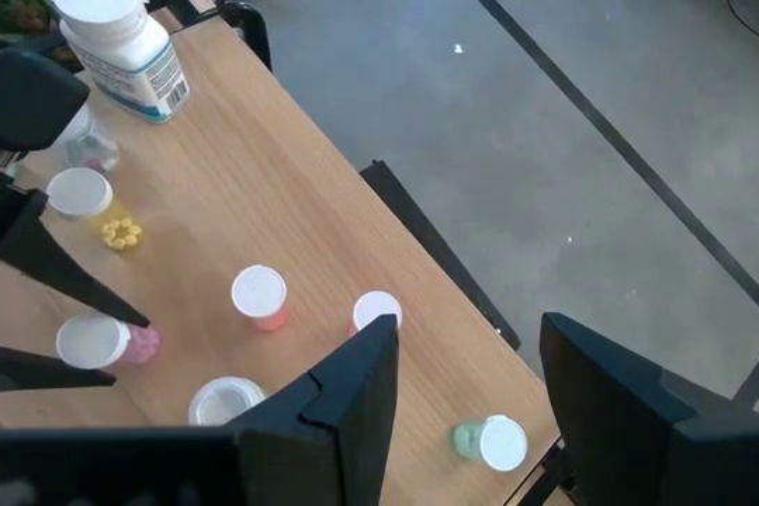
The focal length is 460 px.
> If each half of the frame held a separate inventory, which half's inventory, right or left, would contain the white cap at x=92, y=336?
left
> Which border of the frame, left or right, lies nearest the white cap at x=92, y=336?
left
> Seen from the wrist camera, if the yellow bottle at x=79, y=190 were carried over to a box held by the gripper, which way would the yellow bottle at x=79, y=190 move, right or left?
right
